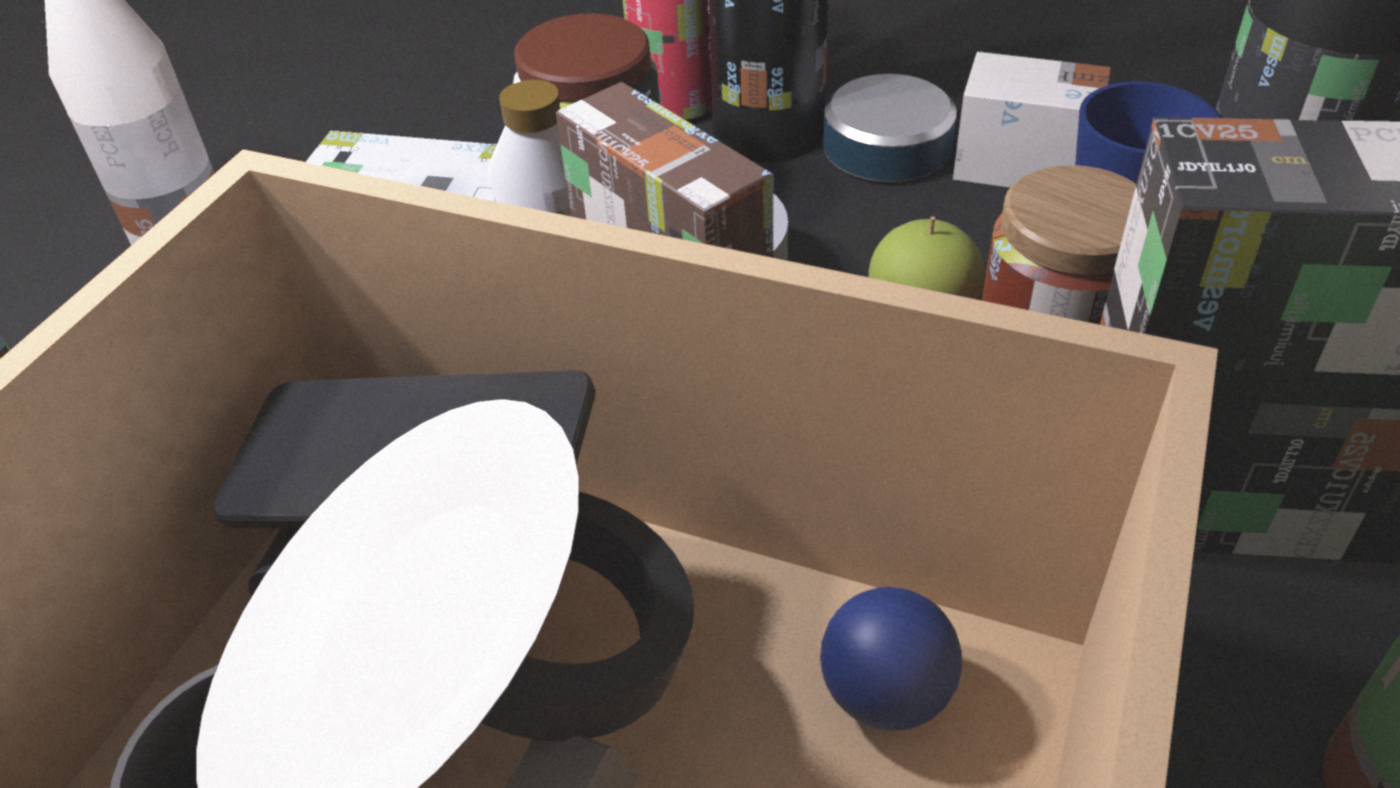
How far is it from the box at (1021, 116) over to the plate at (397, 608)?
493mm

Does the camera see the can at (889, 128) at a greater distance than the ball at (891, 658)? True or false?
true

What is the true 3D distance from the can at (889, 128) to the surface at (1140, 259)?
305mm

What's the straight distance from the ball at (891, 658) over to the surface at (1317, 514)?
216mm

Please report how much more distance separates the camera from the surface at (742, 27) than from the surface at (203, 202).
238mm

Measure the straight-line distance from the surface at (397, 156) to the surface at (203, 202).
321mm

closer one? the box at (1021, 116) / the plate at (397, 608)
the plate

